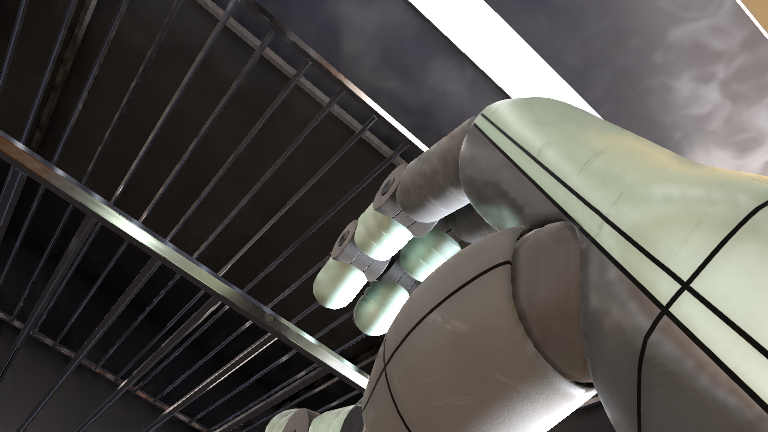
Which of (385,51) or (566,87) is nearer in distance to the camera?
(566,87)

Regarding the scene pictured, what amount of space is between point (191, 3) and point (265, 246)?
0.817 feet

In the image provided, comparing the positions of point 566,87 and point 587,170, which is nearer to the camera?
point 587,170

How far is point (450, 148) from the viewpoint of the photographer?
0.536ft

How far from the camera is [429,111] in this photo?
42.4 cm

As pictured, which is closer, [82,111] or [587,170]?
[587,170]

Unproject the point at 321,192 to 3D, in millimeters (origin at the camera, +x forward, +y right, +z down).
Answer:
(502, -58, -22)

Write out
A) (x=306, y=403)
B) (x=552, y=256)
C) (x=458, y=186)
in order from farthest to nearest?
(x=306, y=403) → (x=458, y=186) → (x=552, y=256)

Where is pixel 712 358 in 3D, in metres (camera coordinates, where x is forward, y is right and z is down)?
(0.063, 0.038, 0.017)

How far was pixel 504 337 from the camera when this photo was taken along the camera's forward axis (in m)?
0.09

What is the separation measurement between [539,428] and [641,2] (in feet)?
1.02

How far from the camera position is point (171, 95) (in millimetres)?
469

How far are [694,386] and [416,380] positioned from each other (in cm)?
4.9

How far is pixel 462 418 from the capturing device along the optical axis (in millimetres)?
97

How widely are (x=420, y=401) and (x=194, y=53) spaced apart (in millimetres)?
408

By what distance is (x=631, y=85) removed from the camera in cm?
36.1

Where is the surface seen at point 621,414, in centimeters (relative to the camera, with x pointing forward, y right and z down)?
(7.6, 3.3, 2.8)

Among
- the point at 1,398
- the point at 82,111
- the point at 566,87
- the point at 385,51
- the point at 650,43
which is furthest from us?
the point at 1,398

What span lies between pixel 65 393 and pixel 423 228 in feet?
1.89

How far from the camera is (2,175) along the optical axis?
0.59 metres

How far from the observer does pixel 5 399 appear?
561 mm

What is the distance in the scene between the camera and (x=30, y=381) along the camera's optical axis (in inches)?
22.94

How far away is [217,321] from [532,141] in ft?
2.05
